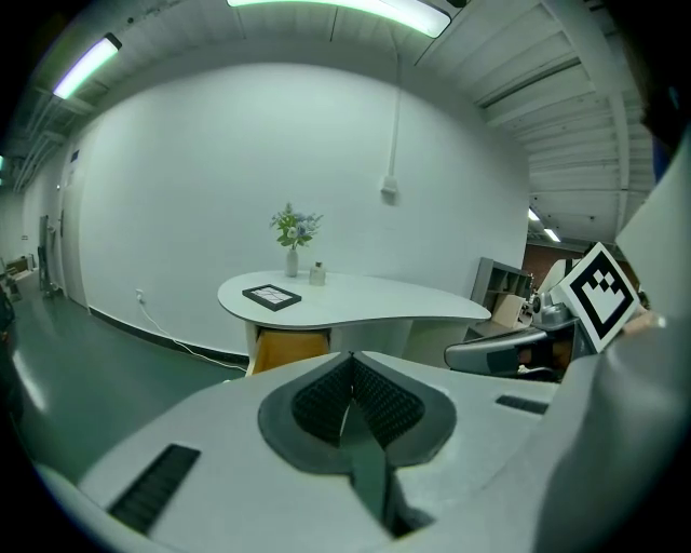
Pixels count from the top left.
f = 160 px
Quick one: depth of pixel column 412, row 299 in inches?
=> 26.9
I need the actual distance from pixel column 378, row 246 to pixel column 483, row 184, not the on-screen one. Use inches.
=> 46.8
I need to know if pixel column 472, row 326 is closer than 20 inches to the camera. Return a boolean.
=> False
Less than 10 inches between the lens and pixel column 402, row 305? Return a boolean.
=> False
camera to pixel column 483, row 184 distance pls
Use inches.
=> 42.7
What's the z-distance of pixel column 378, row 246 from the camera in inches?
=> 39.6
